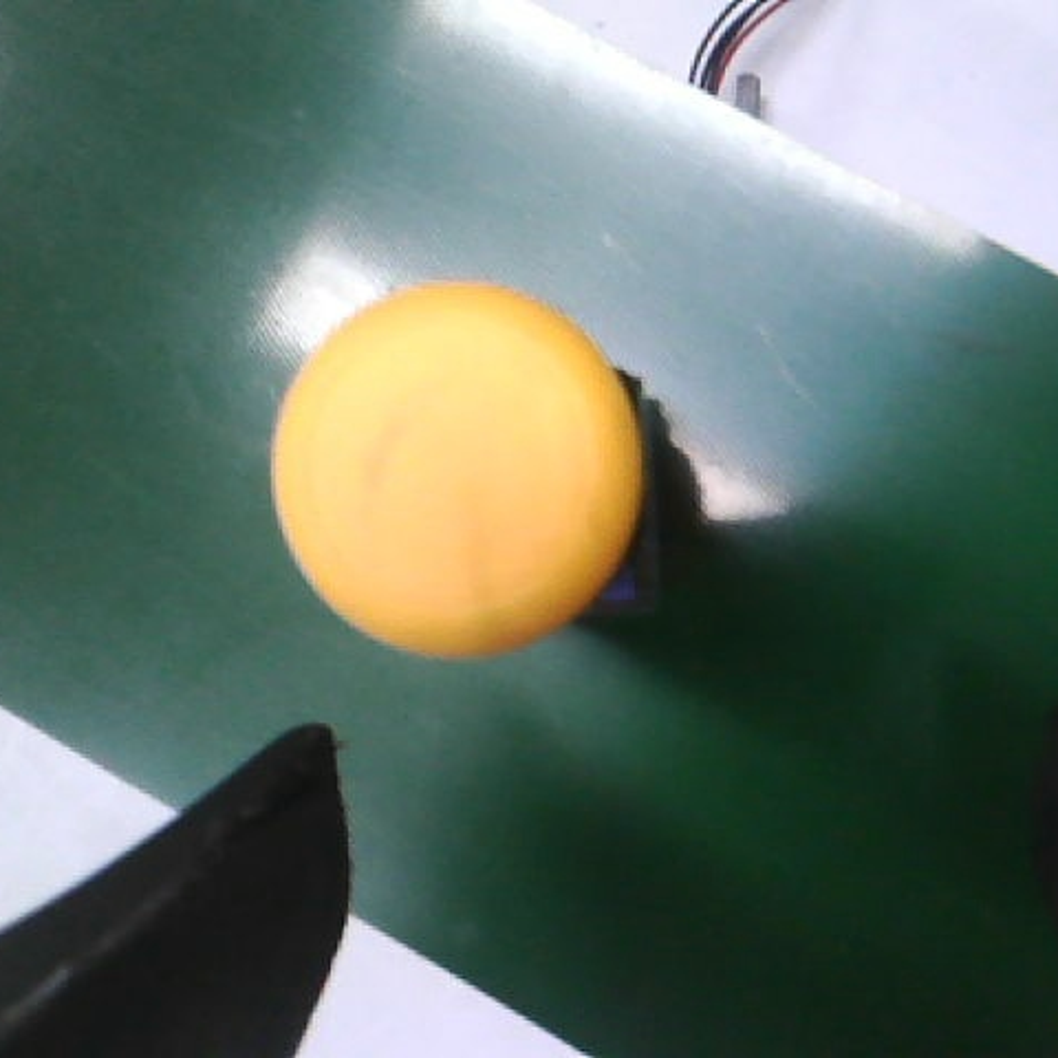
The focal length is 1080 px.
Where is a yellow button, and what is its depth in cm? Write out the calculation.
Position in the image: (457, 439)
Endpoints: (375, 304), (540, 635)
Span in pixels = sqrt((540 - 375)^2 + (635 - 304)^2) = 370 px
Actual span: about 3.8 cm
Distance from the camera = focal length * actual span / span in pixels = 1080 * 3.8 / 370 = 11.1 cm
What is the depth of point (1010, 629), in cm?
17.8
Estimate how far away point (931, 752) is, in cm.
17.8
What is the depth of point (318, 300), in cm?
18.7
